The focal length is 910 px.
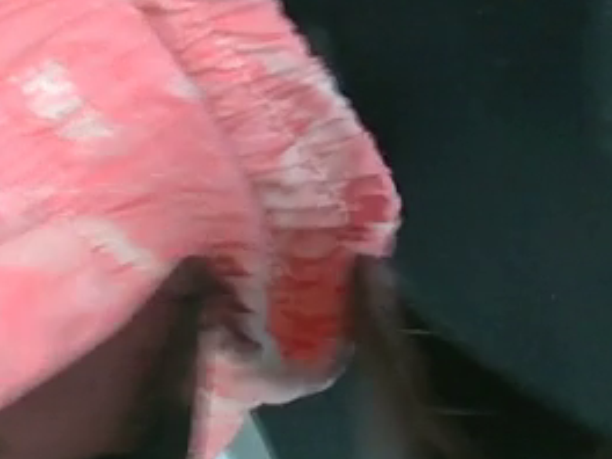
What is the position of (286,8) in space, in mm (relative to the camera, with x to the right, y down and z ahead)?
(-3, -36, 145)

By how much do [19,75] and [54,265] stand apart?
0.106ft

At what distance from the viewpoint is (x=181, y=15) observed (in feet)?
0.412

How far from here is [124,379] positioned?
0.301ft

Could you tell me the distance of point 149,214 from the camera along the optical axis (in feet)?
0.459

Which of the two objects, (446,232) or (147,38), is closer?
(147,38)

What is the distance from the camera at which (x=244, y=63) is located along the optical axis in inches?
5.05

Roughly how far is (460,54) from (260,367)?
6.0 centimetres

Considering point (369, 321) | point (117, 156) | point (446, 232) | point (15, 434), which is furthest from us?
point (446, 232)

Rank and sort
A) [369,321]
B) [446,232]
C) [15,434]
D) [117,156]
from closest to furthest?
[15,434]
[369,321]
[117,156]
[446,232]

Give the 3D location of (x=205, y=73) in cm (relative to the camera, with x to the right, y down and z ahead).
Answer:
(-1.5, -2.3, 12.9)

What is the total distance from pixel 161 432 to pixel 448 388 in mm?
28

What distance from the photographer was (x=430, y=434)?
0.076 metres

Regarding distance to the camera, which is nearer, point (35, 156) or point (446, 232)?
point (35, 156)

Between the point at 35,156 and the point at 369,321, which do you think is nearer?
the point at 369,321

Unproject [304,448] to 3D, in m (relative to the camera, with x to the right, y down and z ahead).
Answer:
(0.000, 0.053, 0.226)

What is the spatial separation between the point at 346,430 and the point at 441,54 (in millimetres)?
108

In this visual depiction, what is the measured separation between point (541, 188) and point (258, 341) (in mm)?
54

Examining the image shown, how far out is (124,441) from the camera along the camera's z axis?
0.246 feet

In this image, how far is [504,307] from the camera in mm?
173

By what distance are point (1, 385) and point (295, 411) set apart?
82 millimetres

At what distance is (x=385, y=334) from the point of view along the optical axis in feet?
0.345

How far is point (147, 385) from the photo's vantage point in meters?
0.091
